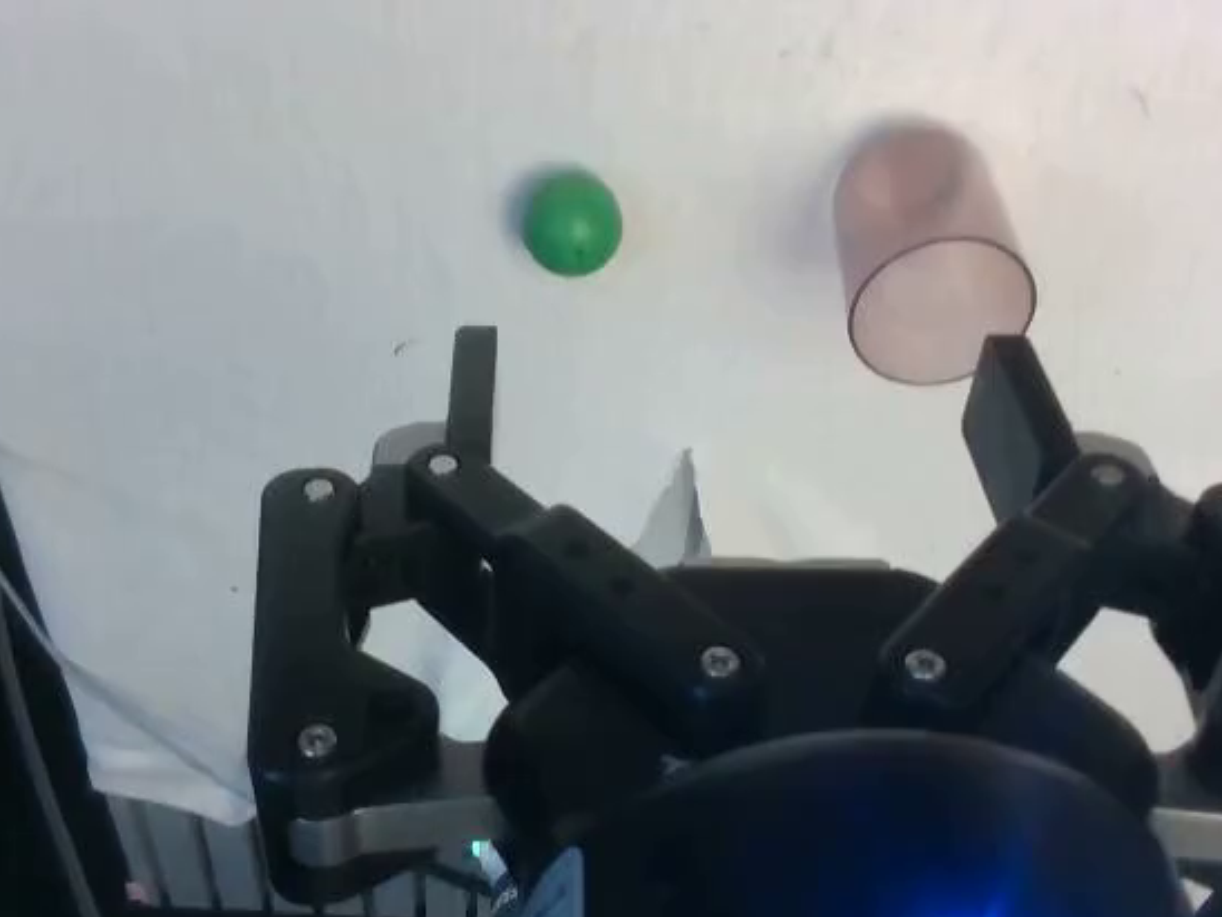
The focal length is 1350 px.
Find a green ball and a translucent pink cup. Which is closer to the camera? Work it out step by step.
Green ball: at (569, 221), depth: about 56.8 cm
Translucent pink cup: at (930, 259), depth: about 50.3 cm
Depths: 50.3 < 56.8
Answer: translucent pink cup
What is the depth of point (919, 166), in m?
0.550
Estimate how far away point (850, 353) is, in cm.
65.0
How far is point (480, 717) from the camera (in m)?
0.863
